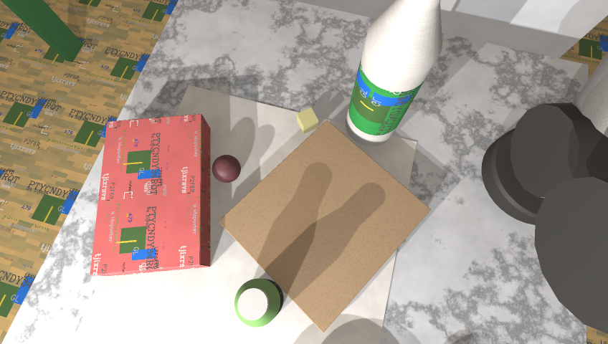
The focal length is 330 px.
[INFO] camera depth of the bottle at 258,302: 32.8 cm
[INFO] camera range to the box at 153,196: 42.4 cm
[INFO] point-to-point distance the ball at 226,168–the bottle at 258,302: 18.8 cm
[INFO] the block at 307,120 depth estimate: 48.4 cm
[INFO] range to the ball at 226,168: 44.5 cm
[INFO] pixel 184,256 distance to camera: 40.0 cm
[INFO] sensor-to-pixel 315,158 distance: 45.9 cm
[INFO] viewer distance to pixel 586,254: 23.3 cm
